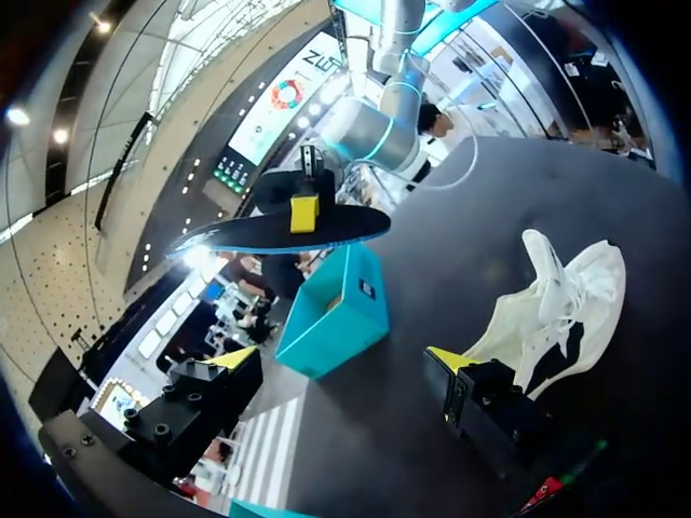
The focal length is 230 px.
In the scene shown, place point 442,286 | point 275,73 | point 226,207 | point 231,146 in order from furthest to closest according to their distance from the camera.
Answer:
1. point 226,207
2. point 231,146
3. point 275,73
4. point 442,286

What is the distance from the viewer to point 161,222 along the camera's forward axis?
4.996m

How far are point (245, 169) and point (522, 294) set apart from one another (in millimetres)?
7052

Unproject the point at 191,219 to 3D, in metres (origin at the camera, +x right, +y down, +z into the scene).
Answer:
(-4.841, -1.431, 6.028)

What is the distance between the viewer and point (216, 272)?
548.4cm

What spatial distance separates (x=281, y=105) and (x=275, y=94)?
0.390m

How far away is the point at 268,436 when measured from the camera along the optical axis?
6.723 ft

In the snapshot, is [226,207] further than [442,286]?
Yes

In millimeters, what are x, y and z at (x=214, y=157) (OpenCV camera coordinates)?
(-3687, -3069, 5244)

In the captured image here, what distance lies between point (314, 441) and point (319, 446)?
25 mm

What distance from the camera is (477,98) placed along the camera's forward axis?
2.580 m

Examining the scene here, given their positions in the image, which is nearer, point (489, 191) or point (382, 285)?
point (489, 191)

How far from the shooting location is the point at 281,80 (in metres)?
4.589

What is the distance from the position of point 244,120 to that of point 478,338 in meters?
7.065

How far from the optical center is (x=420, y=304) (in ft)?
1.543

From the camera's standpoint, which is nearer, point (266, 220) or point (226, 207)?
point (266, 220)

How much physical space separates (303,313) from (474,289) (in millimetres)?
590

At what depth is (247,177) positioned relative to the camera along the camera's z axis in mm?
6004

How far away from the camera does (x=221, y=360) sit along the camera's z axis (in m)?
0.086

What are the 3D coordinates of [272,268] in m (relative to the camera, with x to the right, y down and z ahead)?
(-0.657, 0.034, 2.049)

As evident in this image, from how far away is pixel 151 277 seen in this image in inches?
181.02

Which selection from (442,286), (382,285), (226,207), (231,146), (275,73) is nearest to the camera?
(442,286)

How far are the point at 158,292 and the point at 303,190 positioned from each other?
6.506m
